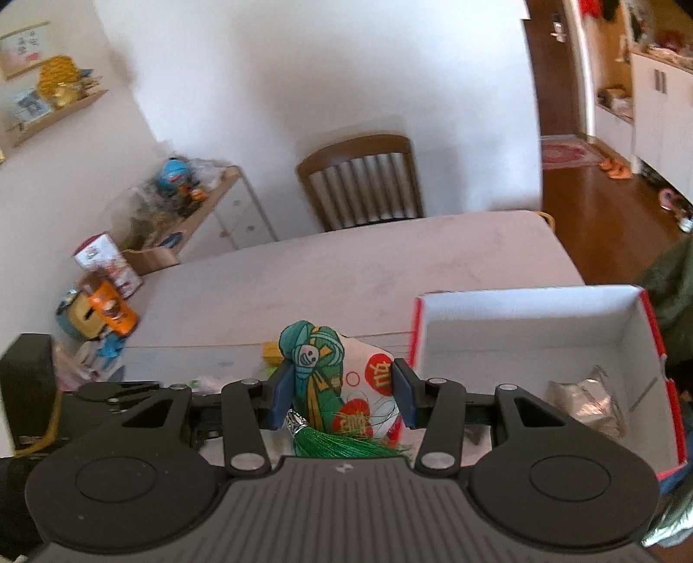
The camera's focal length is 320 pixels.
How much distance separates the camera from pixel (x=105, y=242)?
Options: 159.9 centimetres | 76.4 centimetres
76.4 centimetres
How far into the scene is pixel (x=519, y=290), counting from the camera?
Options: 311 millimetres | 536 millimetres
311 millimetres
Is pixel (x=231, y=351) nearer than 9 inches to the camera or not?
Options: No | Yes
No
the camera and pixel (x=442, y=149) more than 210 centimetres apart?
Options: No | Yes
No
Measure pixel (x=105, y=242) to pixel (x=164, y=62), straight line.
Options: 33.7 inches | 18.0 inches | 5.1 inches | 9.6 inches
33.7 inches
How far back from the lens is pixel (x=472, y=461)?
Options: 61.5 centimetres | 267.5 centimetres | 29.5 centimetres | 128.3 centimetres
29.5 centimetres
